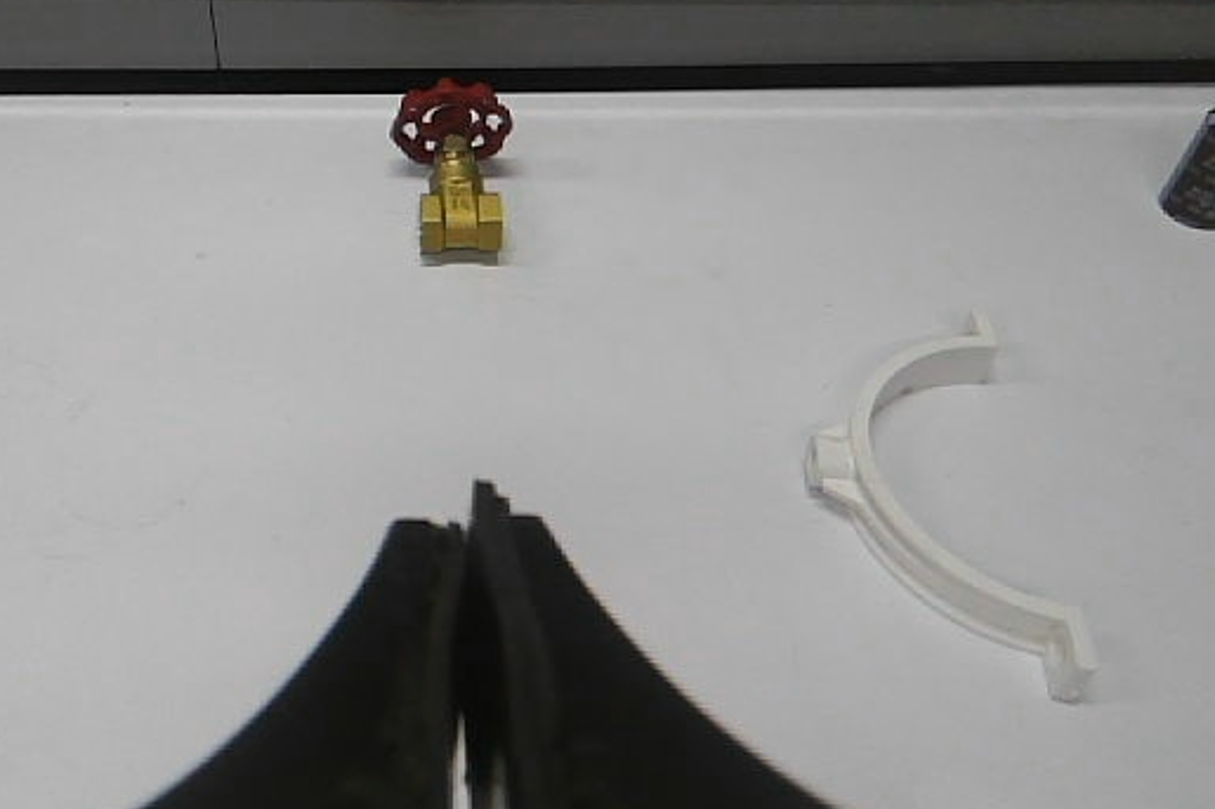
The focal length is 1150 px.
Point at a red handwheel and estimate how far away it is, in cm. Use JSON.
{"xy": [447, 109], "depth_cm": 49.5}
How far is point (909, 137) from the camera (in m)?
0.554
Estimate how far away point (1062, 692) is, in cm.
34.8
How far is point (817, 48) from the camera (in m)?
0.577
